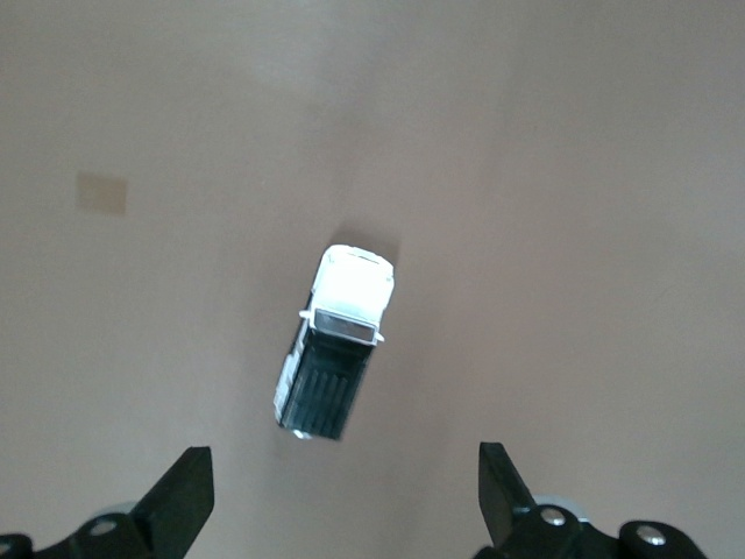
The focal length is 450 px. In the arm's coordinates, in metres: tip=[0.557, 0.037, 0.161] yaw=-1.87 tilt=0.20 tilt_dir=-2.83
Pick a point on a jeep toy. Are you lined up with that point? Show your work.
Jeep toy: pixel (334, 340)
Spot straight below the gripper: (336, 333)
Offset right in the picture ≈ -0.002 m
Offset up in the picture ≈ -0.005 m
Picture right, in the arm's axes = (cos(yaw), sin(yaw)) = (cos(-1.87), sin(-1.87)) = (-0.295, -0.956)
Picture up, in the arm's axes = (-sin(yaw), cos(yaw)) = (0.956, -0.295)
Move = offset right × picture right + offset up × picture up = -0.002 × (-0.295, -0.956) + (-0.005) × (0.956, -0.295) = (-0.004, 0.003) m
Target = tip + move = (0.557, 0.037) + (-0.004, 0.003) = (0.553, 0.040) m
Length of the move = √((-0.004)² + 0.003²) = 0.005 m
Lined up (within 0.02 m)? 0.005 < 0.02, so yes
